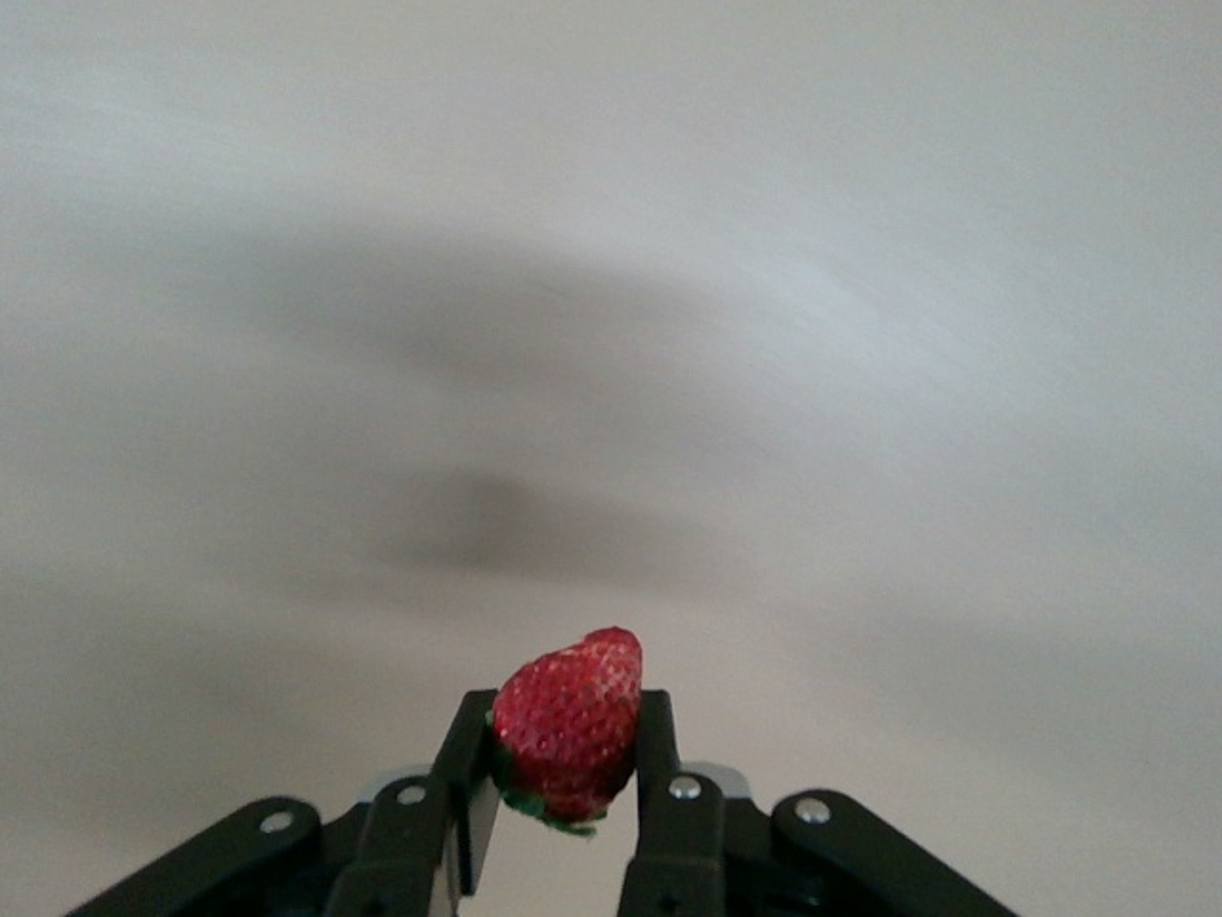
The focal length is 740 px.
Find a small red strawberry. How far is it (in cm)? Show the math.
Position in the image: (566, 711)
Edge pixels: (552, 827), (572, 646)
Span in pixels = sqrt((572 - 552)^2 + (827 - 646)^2) = 182 px
True span: about 3.3 cm
Distance = focal length * true span / span in pixels = 740 * 3.3 / 182 = 13.4 cm
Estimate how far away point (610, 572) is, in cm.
28.6
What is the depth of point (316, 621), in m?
0.297
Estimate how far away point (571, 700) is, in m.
0.138
